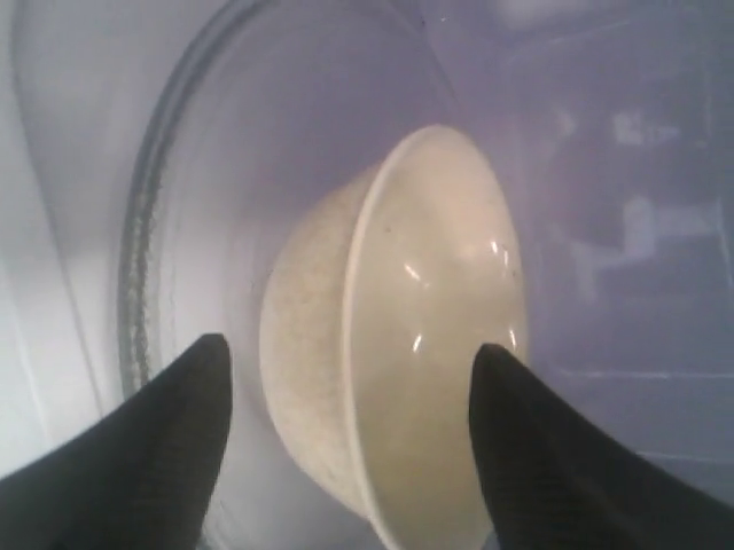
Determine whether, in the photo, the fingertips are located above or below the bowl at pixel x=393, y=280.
below

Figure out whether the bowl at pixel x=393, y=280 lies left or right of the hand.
right

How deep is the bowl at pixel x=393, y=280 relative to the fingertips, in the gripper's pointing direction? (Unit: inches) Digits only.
2.9

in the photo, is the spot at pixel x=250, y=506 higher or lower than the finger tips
lower

